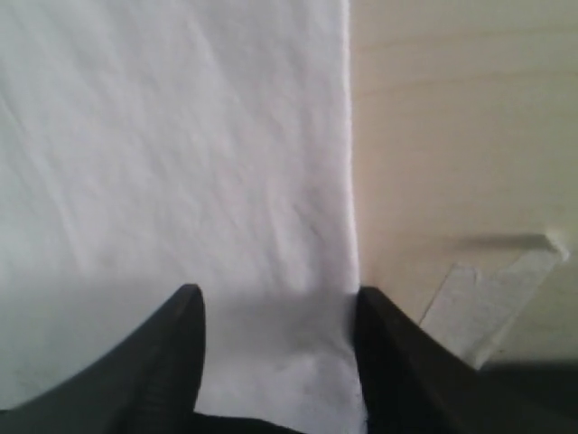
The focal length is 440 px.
claw alignment to the cloth seen at column 175, row 137 - left 2.6 cm, up 4.9 cm
